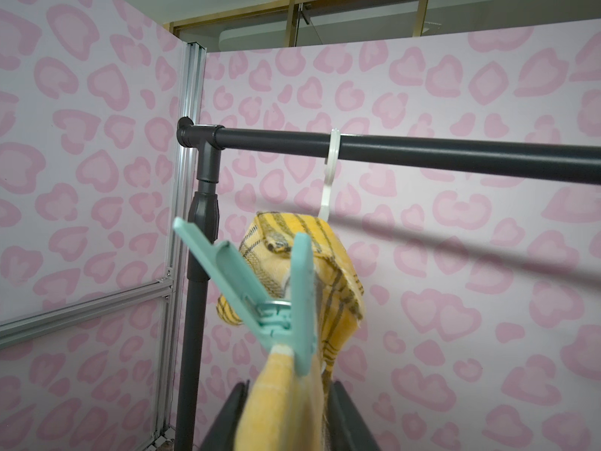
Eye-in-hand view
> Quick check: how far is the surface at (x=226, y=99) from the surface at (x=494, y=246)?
598mm.
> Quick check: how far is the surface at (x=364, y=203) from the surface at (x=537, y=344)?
329mm.
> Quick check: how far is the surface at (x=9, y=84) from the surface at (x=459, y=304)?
764mm.
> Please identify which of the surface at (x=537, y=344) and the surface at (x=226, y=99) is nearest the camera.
The surface at (x=537, y=344).
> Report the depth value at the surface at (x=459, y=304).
441mm.
